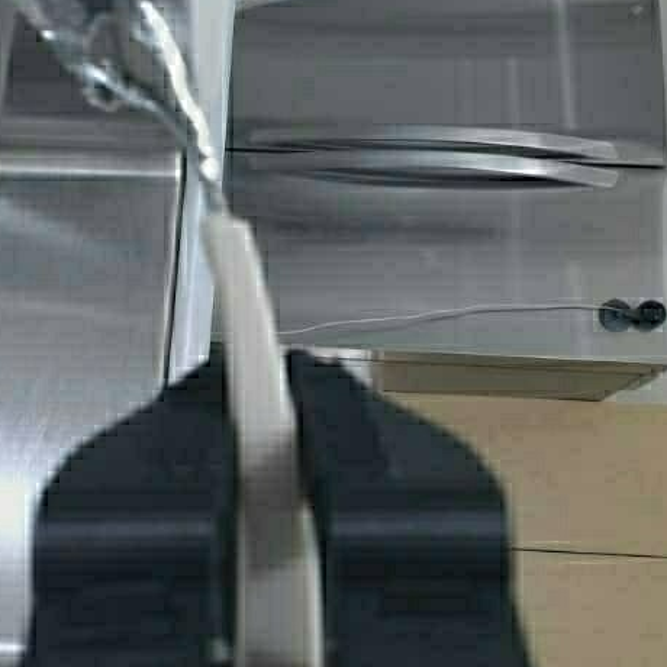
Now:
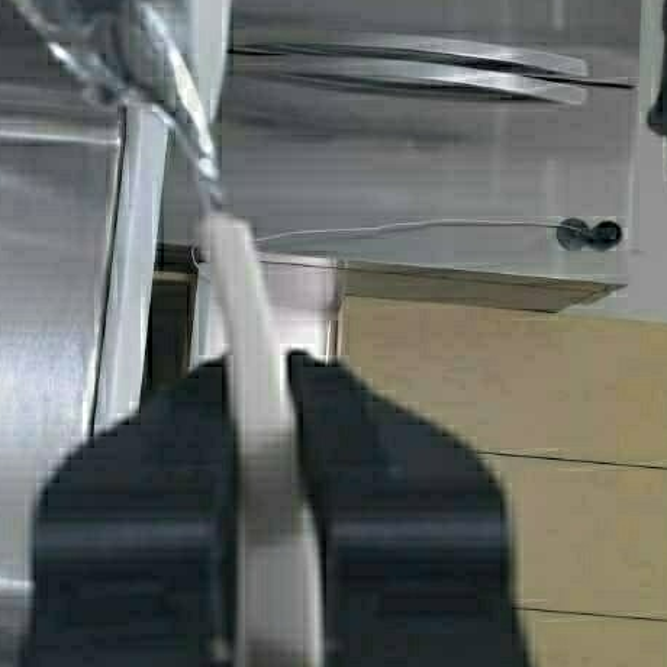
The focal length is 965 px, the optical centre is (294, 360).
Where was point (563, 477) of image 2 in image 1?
[621, 574]
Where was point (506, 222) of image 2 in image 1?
[545, 307]
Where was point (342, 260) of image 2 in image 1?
[377, 351]
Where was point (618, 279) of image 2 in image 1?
[664, 359]
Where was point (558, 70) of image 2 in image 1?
[583, 153]
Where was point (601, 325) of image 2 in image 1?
[646, 412]
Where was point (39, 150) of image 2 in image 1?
[97, 192]
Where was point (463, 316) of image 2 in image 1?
[503, 408]
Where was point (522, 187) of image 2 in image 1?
[558, 272]
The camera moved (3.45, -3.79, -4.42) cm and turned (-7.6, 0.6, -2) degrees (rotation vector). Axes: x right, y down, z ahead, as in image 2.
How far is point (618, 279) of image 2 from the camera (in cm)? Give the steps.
In image 1: (664, 359)
Lens distortion: small
With the camera's turn undone = (664, 359) rotated by (7.6, -0.6, 2) degrees = (657, 243)
Parallax in x = 657 - 618 = 39 px
Pixels from centre = 657 - 294 = 363 px
Depth = (focal length × move right - pixels from centre × move ahead) / parallax = (965 × 3.45 - 363 × (-4.42)) / 39 = (3329.25 - (-1604.46)) / 39 = 4933.71 / 39 = 126.5 cm
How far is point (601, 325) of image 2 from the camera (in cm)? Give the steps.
In image 1: (646, 412)
Lens distortion: small
With the camera's turn undone = (646, 412) rotated by (7.6, -0.6, 2) degrees = (635, 296)
Parallax in x = 635 - 601 = 34 px
Pixels from centre = 635 - 294 = 341 px
Depth = (focal length × move right - pixels from centre × move ahead) / parallax = (965 × 3.45 - 341 × (-4.42)) / 34 = (3329.25 - (-1507.22)) / 34 = 4836.47 / 34 = 142.2 cm
